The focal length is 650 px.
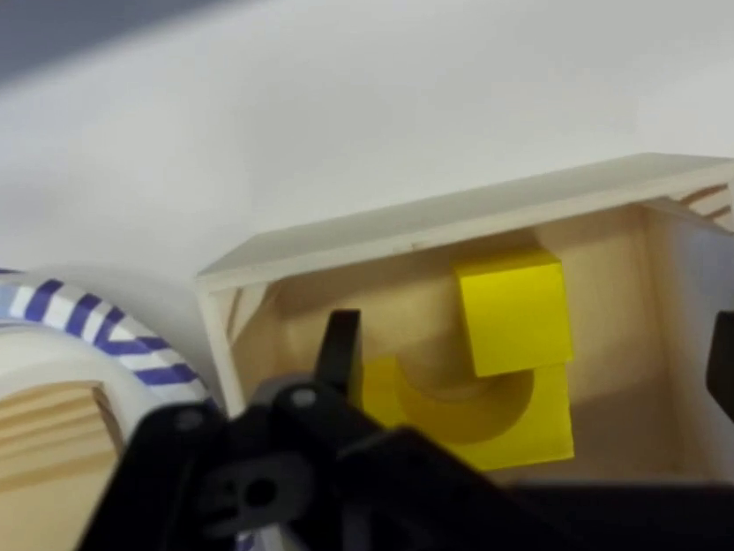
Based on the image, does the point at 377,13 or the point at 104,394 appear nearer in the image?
the point at 377,13

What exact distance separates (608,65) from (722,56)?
3.6 centimetres

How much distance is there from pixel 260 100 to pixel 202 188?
1.33 inches

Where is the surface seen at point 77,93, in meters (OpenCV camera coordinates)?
(-0.089, -0.057, 0.206)

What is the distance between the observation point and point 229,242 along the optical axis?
214 millimetres

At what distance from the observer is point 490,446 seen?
18.9 centimetres

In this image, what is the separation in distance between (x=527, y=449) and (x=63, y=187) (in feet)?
0.543

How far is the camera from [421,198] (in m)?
0.208

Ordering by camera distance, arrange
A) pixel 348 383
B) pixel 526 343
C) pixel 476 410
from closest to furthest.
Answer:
pixel 348 383
pixel 526 343
pixel 476 410

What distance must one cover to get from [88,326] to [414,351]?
9.8 centimetres

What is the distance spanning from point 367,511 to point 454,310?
0.122 metres

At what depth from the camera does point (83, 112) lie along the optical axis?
0.207 m

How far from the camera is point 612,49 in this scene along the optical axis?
19.5 cm

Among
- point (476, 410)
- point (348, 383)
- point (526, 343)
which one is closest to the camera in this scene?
point (348, 383)

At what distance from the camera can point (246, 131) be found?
0.206 m

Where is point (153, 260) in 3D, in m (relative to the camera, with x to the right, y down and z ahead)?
(-0.069, -0.005, 0.216)

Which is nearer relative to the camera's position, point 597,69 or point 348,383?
point 348,383

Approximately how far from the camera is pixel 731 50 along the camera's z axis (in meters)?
0.193

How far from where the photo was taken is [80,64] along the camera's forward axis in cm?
20.4

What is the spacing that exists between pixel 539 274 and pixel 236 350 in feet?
0.270

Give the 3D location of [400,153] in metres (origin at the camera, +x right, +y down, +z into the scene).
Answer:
(0.011, -0.039, 0.205)

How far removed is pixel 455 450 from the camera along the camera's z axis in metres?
0.189
